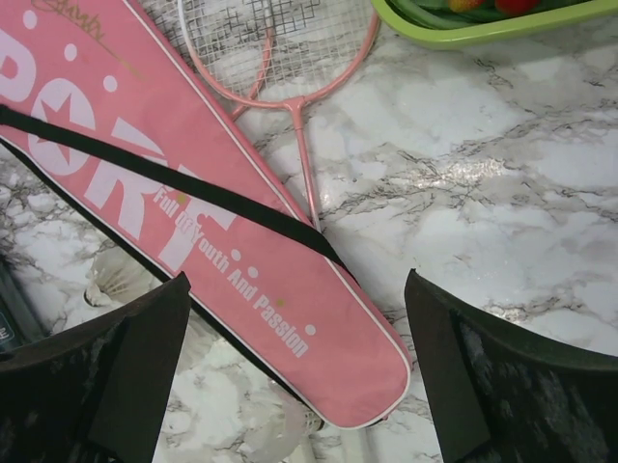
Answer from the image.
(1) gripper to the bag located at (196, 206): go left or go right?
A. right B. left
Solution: B
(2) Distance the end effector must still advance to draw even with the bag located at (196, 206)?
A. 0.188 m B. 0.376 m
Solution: A
